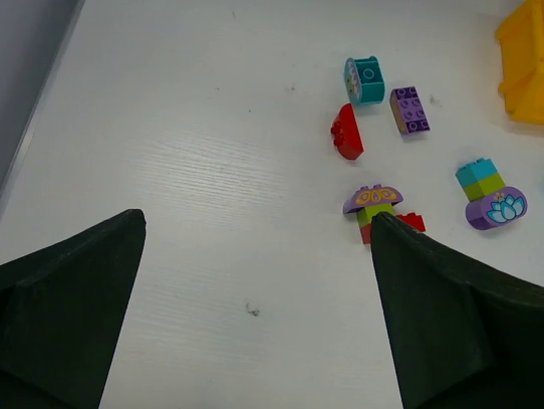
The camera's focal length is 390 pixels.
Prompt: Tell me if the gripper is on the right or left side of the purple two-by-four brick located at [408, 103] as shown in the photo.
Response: left

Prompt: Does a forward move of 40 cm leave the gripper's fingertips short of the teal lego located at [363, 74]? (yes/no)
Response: no

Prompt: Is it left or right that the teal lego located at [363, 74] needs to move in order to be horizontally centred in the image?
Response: left

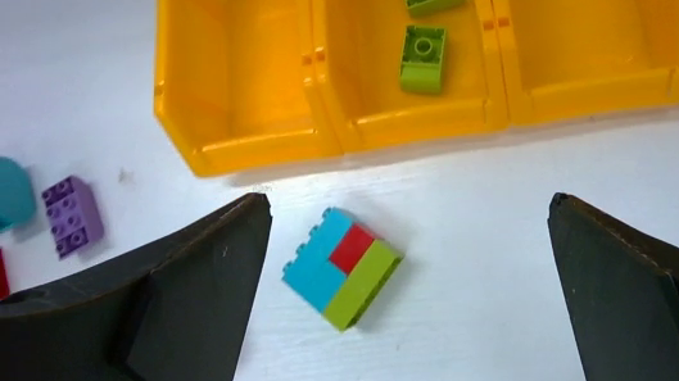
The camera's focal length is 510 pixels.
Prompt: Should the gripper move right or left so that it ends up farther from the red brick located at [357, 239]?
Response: right

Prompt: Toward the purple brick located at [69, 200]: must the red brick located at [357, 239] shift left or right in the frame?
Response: left

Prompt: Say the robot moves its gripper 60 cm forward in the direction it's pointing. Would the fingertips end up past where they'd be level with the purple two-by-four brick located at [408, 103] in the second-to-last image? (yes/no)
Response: yes

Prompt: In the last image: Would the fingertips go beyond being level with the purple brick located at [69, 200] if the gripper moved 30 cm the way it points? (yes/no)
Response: yes

